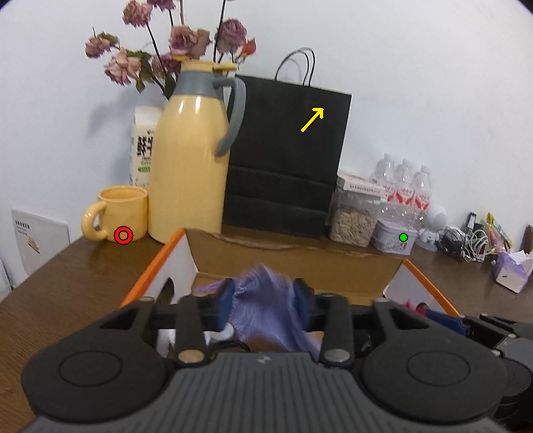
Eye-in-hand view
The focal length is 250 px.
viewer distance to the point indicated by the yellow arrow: 0.463 m
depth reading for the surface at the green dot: 0.533 m
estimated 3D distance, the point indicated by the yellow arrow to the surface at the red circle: 0.445 m
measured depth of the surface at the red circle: 0.375 m
